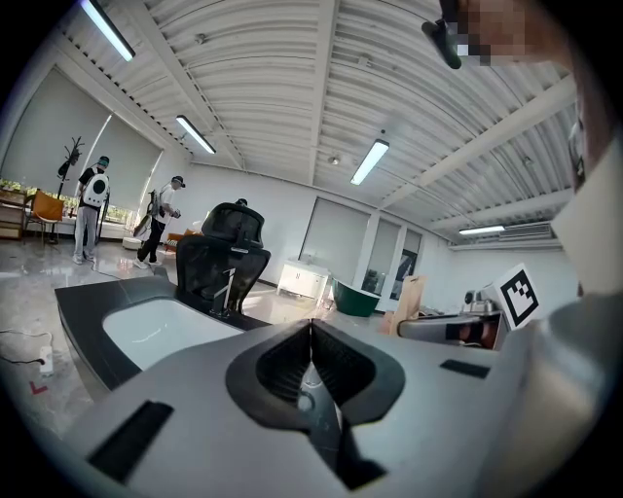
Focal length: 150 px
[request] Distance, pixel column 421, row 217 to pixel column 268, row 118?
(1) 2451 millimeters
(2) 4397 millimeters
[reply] (2) 4397 millimeters
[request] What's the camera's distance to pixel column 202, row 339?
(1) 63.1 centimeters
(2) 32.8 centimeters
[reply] (2) 32.8 centimeters
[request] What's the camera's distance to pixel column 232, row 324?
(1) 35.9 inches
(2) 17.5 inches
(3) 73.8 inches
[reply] (2) 17.5 inches
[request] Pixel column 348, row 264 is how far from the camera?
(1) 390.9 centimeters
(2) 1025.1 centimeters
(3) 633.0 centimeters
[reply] (1) 390.9 centimeters
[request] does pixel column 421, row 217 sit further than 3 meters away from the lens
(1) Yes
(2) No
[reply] (1) Yes
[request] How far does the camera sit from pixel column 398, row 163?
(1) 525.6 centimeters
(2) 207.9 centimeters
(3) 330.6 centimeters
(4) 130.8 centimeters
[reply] (2) 207.9 centimeters
